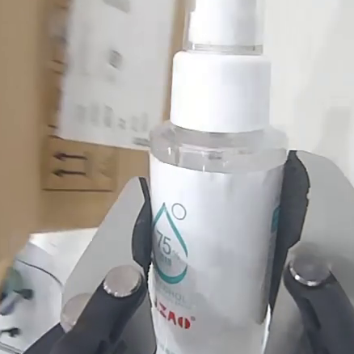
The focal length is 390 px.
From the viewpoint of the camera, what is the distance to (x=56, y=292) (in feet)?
6.69

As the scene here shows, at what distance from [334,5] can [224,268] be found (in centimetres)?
22.0

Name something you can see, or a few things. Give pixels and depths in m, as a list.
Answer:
- spray bottle (219, 97): 0.094 m

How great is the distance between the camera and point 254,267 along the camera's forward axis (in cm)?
10.4

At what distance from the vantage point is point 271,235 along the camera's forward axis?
0.10 m

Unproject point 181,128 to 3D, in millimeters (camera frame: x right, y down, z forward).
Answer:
(0, -12, 102)

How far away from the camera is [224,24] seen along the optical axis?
0.09m

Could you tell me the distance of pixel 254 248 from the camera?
102mm

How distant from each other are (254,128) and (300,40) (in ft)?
0.66

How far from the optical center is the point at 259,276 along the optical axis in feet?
0.35

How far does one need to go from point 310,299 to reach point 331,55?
215mm

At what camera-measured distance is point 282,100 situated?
0.28 metres

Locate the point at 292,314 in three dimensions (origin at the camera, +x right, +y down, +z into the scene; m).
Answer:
(0.024, 0.029, 0.078)

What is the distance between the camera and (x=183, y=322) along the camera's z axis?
112 mm
